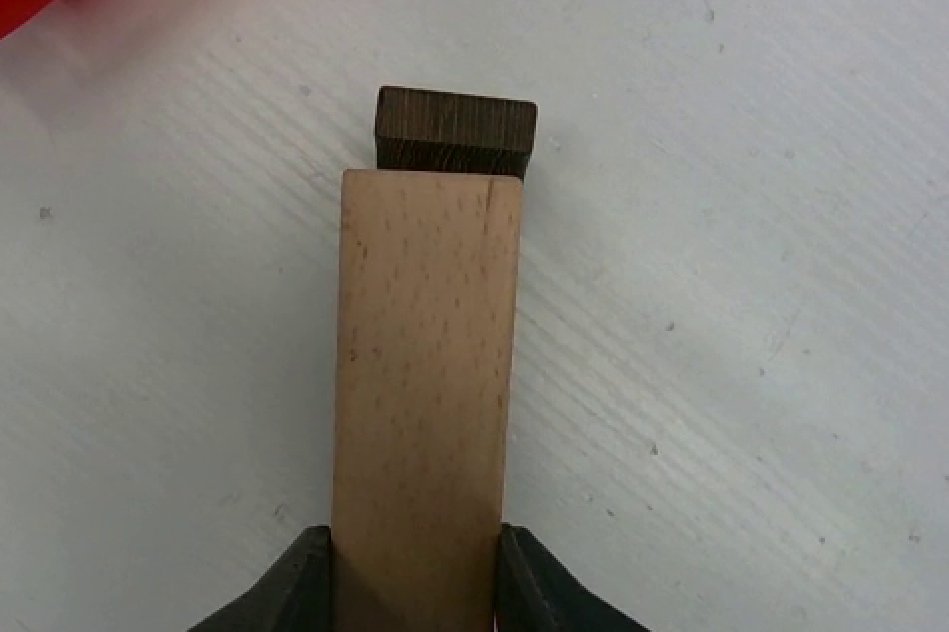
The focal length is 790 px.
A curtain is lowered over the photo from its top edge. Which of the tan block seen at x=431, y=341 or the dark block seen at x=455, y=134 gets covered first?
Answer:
the dark block
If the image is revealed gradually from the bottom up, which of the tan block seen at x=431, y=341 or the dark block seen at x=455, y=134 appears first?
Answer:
the tan block
